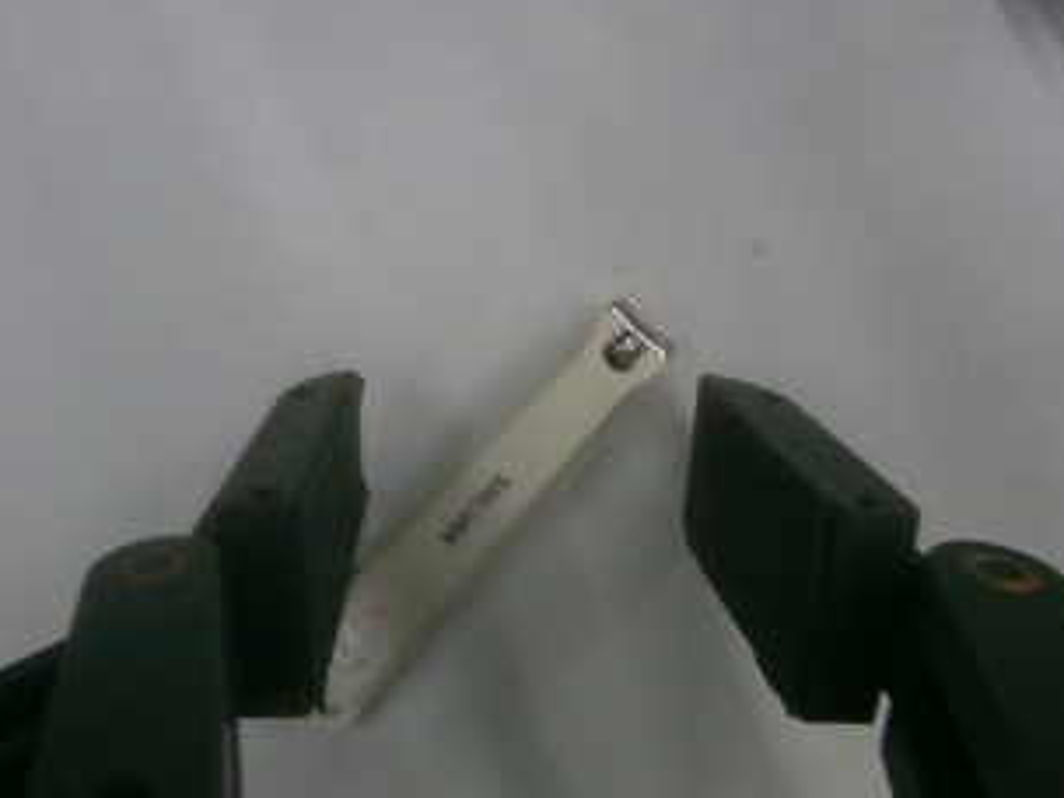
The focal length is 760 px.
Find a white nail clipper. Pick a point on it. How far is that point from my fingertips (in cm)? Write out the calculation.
Where the fingertips would meet: pixel (517, 422), depth ≈ 11.2 cm
White nail clipper: pixel (418, 575), depth ≈ 9.9 cm
Ahead = object depth − fingertip depth = 9.9 − 11.2 = -1.3 cm
Right of the fingertips ≈ -1.4 cm
Down from the fingertips ≈ 1.9 cm
Straight-line distance = √(ahead² + right² + down²) = √((-1.3)² + (-1.4)² + 1.9²) = 2.7 cm
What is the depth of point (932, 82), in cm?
11.7
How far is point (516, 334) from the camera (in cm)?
11.4
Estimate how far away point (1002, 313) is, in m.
0.11
